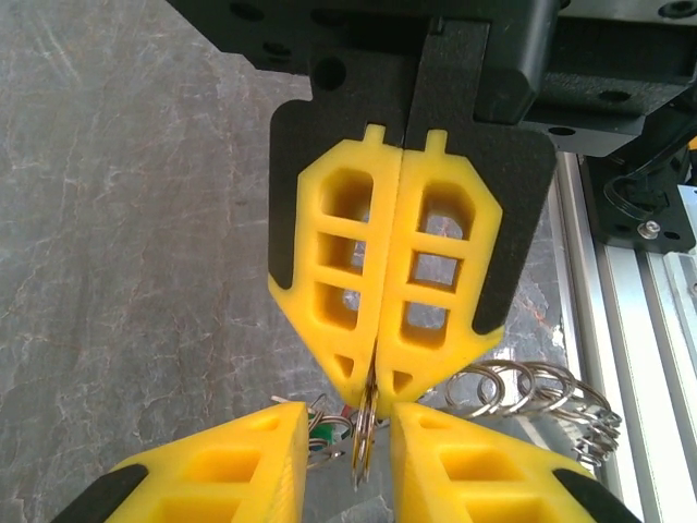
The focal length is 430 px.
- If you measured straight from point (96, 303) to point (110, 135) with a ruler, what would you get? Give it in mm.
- About 154 millimeters
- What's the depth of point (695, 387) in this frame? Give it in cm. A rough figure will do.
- About 26 centimeters
